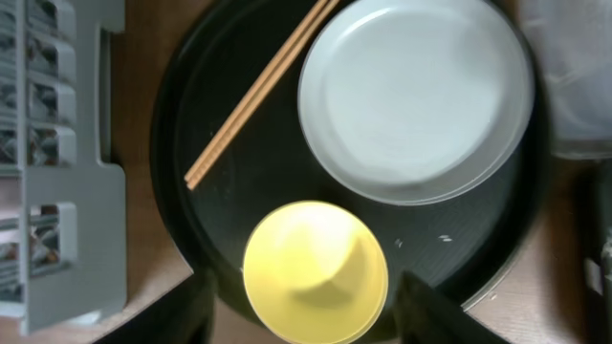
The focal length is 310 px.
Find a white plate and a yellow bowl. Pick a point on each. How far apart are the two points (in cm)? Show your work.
White plate: at (415, 99), depth ≈ 27.8 cm
Yellow bowl: at (316, 264), depth ≈ 29.0 cm
Offset in the image plane ≈ 17.5 cm
Depth offset = 29.0 − 27.8 = 1.2 cm
Total distance = √(offset in the image plane² + depth offset²) = √(17.5² + 1.2²) = 17.5 cm
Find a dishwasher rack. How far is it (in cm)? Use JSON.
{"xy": [62, 271], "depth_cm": 28.3}
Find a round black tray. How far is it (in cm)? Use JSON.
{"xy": [266, 175], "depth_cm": 31.3}
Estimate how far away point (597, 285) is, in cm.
23.1
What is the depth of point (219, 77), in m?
0.324
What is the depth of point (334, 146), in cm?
29.1
